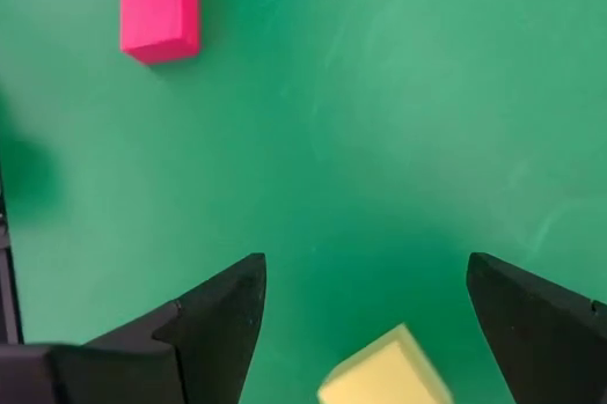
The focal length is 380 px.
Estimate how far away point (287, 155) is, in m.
0.150
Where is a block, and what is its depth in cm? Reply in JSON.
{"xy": [160, 15], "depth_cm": 15.3}
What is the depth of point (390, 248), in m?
0.137
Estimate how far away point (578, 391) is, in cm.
6.5
